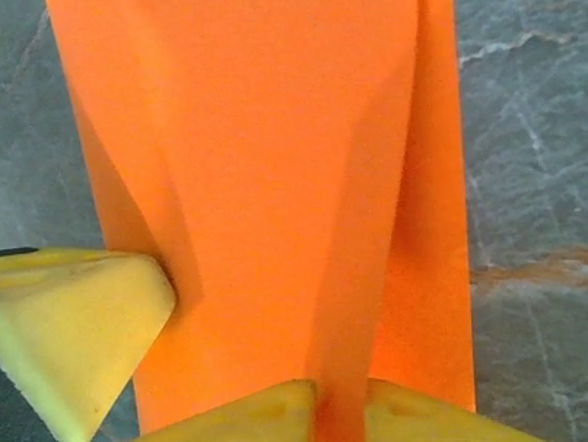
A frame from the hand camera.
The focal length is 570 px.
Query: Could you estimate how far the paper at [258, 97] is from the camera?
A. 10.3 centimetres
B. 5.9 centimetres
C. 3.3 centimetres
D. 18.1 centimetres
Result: A
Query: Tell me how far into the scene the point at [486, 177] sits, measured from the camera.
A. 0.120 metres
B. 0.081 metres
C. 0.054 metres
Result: B
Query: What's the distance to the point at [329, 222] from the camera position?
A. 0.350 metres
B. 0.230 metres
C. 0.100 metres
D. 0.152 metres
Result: C
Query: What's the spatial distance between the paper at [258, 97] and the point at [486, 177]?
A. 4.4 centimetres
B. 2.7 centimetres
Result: A
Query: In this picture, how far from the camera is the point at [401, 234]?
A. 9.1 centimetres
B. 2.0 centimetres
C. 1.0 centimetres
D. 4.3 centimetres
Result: A
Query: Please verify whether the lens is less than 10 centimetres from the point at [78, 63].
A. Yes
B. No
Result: B
